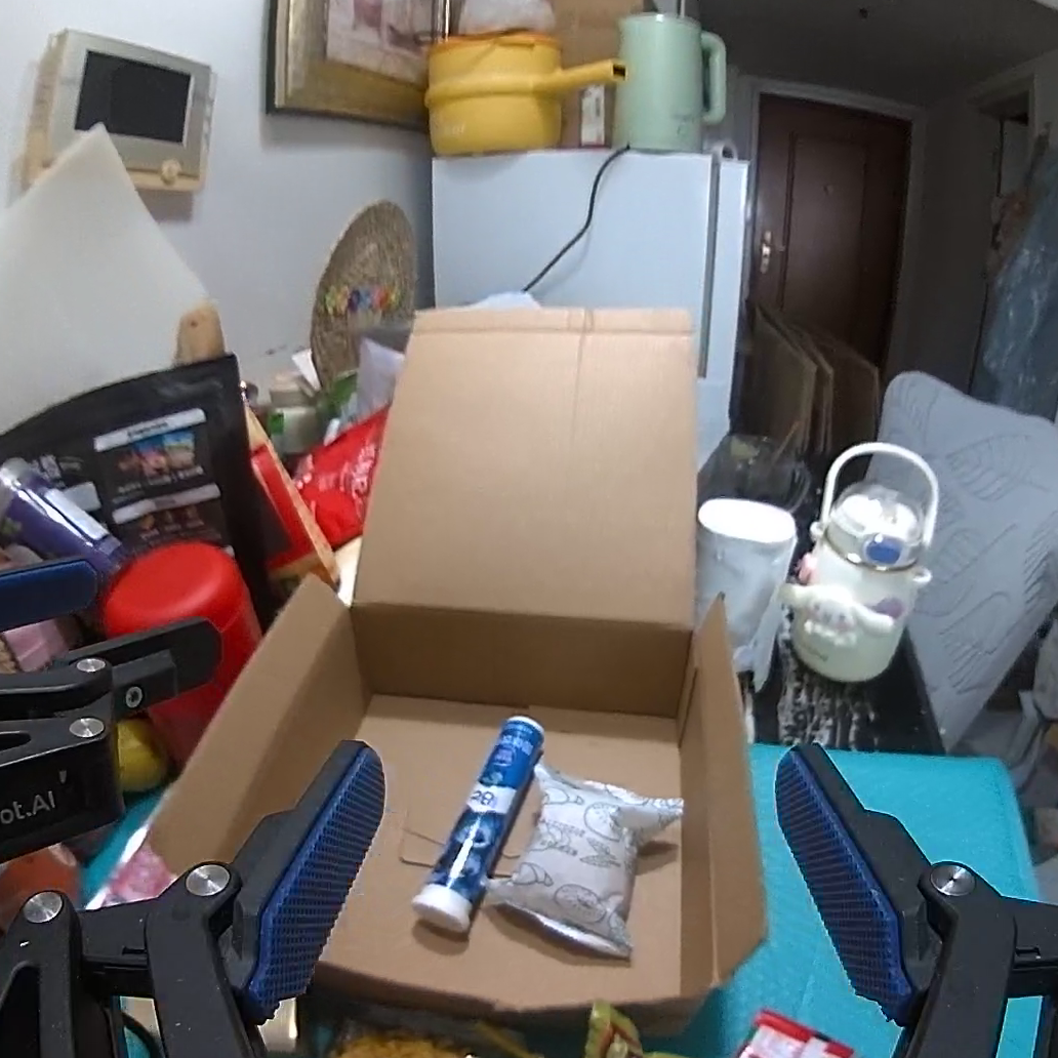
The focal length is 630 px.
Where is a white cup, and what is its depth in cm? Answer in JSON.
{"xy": [743, 545], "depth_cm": 46.1}
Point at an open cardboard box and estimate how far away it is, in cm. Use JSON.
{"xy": [513, 658], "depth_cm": 42.7}
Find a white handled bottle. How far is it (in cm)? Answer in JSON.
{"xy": [861, 586], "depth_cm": 44.9}
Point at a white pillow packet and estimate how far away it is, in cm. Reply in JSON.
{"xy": [584, 853], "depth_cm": 30.9}
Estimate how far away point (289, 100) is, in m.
0.543
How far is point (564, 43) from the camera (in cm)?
77.0
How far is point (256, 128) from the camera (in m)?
0.551
